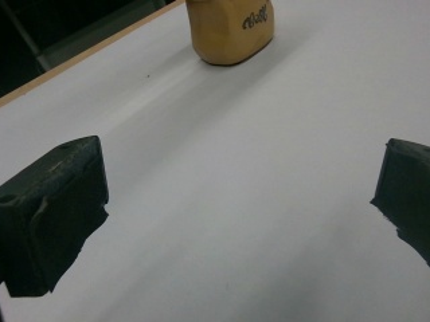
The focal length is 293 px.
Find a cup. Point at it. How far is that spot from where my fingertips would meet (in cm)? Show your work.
Where the fingertips would meet: pixel (246, 166), depth ≈ 11.2 cm
Cup: pixel (231, 31), depth ≈ 25.3 cm
Forward = object depth - fingertip depth = 25.3 - 11.2 = 14.1 cm
Right of the fingertips ≈ 0.0 cm
Down from the fingertips ≈ -11.5 cm
Distance = √(forward² + right² + down²) = √(14.1² + 0.0² + (-11.5)²) = 18.2 cm
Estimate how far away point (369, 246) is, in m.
0.13
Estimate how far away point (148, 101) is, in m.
0.27
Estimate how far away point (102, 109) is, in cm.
28.2
